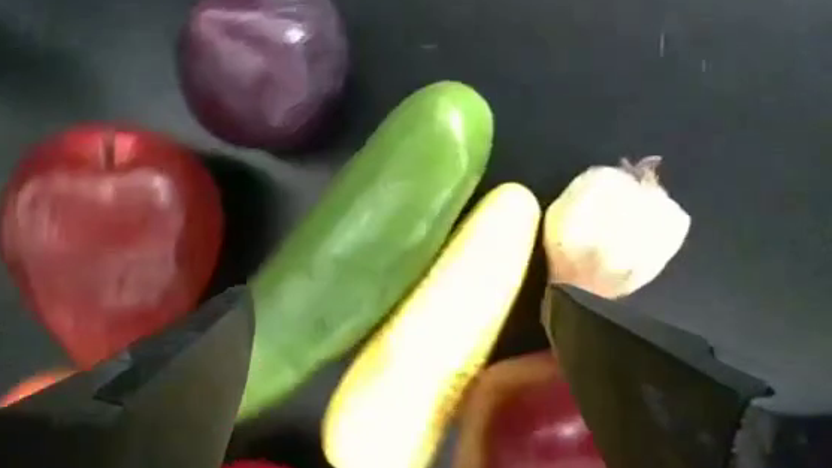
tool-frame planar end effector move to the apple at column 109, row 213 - 0.093 meters left, then 0.003 meters up.
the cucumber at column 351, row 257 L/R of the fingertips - Left.
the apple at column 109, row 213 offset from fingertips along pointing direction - 0.053 meters.
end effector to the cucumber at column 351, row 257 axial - 0.059 meters.
